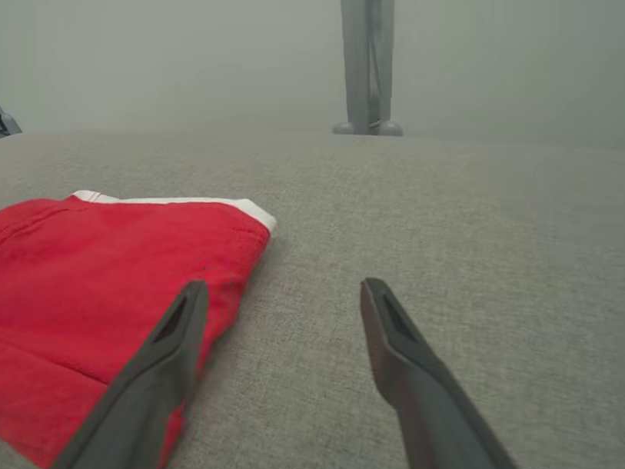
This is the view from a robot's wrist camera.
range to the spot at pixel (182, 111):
748 millimetres
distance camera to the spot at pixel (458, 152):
334 millimetres
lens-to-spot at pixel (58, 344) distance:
155 millimetres
